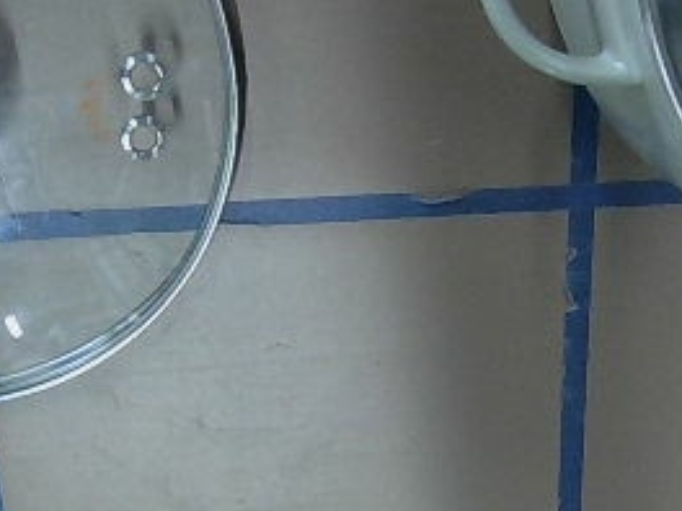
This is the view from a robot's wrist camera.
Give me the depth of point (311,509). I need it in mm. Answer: About 498 mm.
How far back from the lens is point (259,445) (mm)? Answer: About 488 mm.
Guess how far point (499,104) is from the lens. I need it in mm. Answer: About 447 mm.
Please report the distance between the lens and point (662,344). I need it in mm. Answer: About 477 mm.
